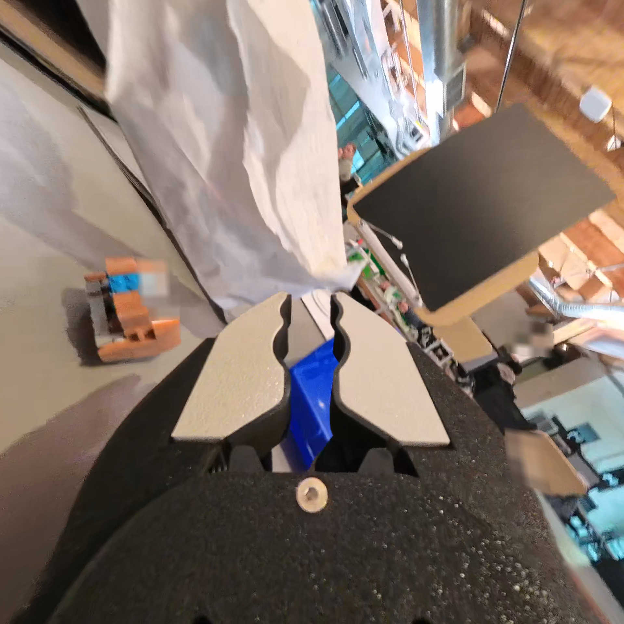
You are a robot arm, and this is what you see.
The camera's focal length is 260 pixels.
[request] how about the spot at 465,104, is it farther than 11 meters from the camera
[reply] no
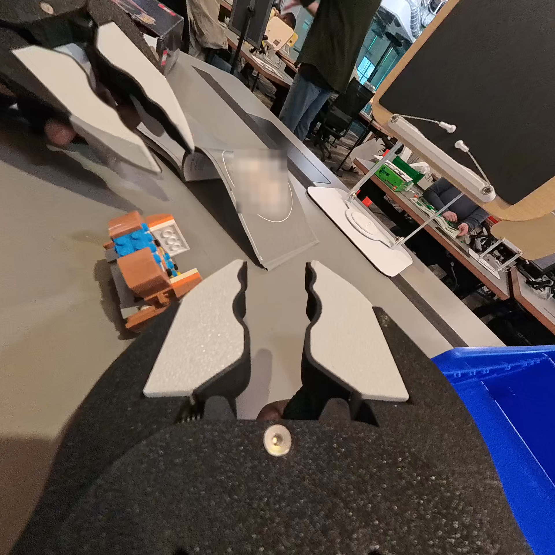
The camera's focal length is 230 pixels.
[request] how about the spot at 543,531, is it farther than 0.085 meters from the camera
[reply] yes
